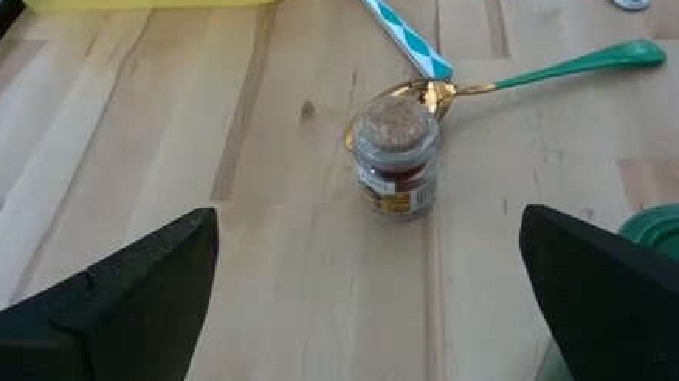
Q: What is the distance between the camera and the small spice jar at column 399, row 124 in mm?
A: 222 mm.
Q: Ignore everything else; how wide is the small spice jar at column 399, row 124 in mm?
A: 36 mm.
